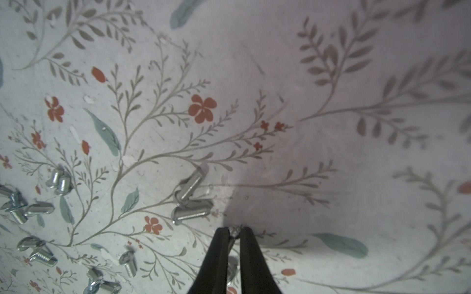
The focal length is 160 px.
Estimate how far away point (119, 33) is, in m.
0.081
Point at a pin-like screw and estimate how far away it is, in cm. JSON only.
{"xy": [197, 208], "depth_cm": 9.8}
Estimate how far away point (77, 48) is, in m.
0.090
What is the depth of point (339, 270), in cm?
8.9
